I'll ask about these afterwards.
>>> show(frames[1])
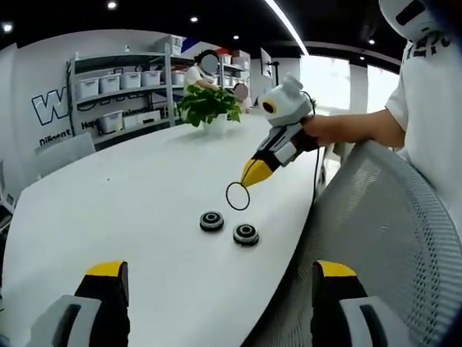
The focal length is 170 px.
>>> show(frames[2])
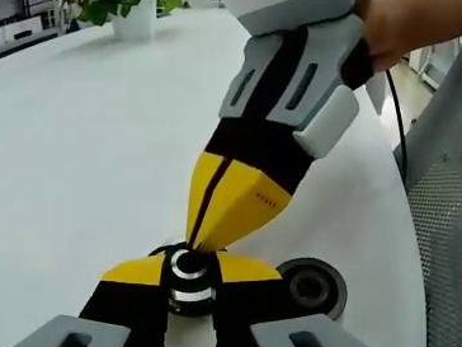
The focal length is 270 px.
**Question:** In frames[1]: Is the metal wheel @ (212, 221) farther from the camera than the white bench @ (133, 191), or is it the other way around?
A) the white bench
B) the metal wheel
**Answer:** A

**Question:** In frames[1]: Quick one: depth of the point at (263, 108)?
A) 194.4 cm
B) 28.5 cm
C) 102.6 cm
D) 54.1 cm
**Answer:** B

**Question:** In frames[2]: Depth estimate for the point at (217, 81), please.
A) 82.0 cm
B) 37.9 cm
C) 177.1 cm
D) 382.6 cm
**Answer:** B

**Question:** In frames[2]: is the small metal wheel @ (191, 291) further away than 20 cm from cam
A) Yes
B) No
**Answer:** B

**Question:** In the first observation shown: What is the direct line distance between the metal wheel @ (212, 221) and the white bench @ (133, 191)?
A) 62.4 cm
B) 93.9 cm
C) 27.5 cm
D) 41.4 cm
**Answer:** C

